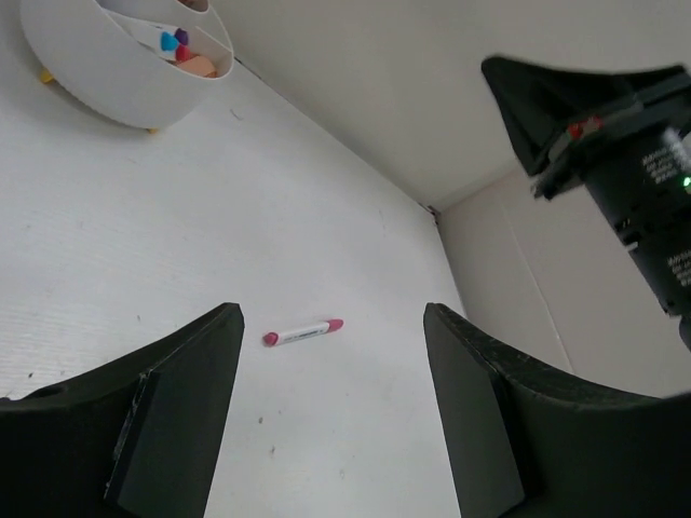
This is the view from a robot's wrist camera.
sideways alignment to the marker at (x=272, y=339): left 6.6 cm
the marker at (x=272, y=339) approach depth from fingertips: 11.7 cm
